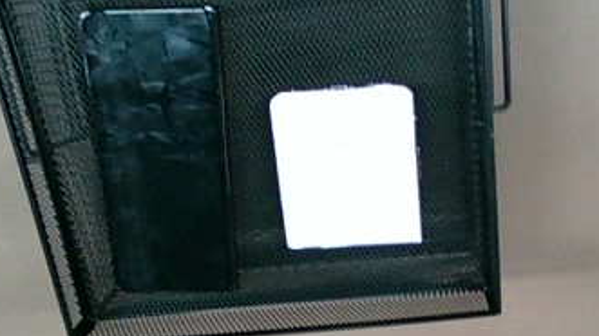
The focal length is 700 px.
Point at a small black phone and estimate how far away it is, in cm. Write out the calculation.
Pixel: (154, 58)
Opposite edges: (149, 10), (169, 290)
Span in the image = √((169 − 149)² + (290 − 10)²) = 281 px
Physical span ≈ 15.7 cm
Distance from the camera = focal length × physical span / span in the image = 700 × 15.7 / 281 = 39.1 cm
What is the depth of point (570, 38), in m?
0.473
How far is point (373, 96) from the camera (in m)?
0.350
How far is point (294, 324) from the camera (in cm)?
39.4
